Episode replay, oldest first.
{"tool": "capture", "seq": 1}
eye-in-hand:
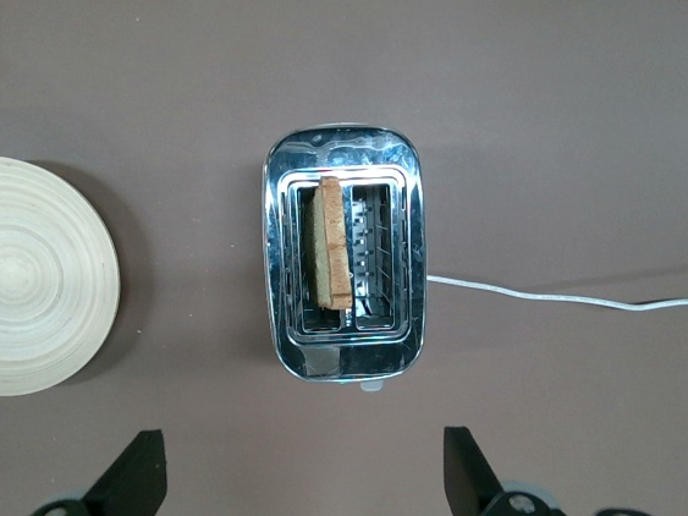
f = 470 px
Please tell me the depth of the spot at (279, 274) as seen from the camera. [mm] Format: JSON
{"result_mm": 450}
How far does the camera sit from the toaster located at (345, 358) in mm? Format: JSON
{"result_mm": 461}
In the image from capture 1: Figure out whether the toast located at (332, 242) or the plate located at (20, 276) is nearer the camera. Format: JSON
{"result": "toast"}
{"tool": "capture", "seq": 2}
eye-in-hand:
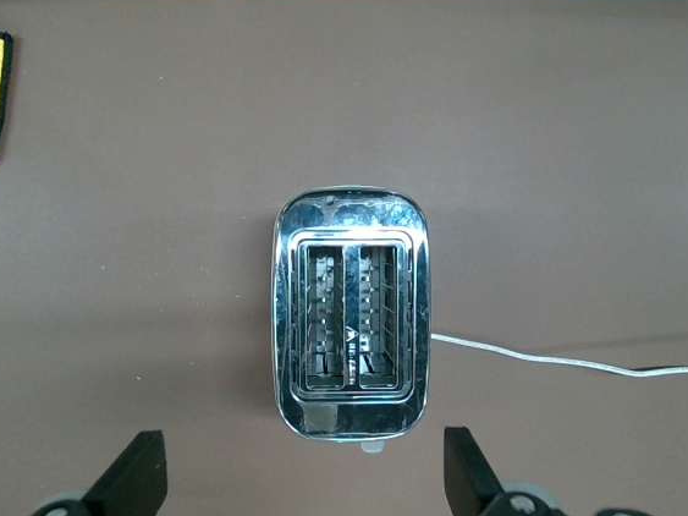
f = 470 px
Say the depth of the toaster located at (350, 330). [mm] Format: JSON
{"result_mm": 462}
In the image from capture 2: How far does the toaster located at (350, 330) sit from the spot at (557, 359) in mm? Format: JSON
{"result_mm": 354}
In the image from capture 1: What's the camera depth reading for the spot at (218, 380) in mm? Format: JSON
{"result_mm": 646}
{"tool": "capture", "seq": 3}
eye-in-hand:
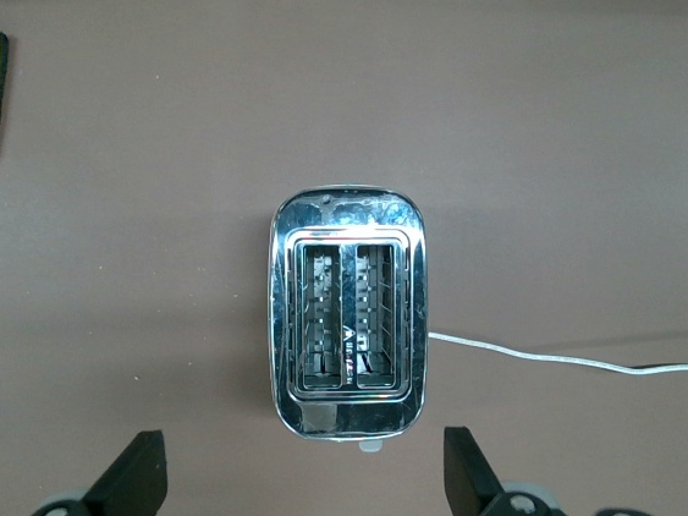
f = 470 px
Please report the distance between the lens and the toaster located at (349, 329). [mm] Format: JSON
{"result_mm": 456}
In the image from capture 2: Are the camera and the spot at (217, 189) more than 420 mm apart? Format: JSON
{"result": true}
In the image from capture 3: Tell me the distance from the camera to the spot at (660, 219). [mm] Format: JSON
{"result_mm": 658}
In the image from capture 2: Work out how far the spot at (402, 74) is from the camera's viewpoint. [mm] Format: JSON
{"result_mm": 639}
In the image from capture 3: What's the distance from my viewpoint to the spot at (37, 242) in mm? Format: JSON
{"result_mm": 614}
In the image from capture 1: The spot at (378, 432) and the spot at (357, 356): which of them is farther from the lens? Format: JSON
{"result": "spot at (378, 432)"}
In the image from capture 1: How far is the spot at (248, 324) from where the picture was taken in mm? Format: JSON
{"result_mm": 639}
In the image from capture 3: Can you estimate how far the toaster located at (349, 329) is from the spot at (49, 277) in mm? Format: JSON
{"result_mm": 428}
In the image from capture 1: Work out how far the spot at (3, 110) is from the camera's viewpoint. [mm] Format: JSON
{"result_mm": 596}
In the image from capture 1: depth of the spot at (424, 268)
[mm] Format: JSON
{"result_mm": 464}
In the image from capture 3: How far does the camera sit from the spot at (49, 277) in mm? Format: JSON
{"result_mm": 615}
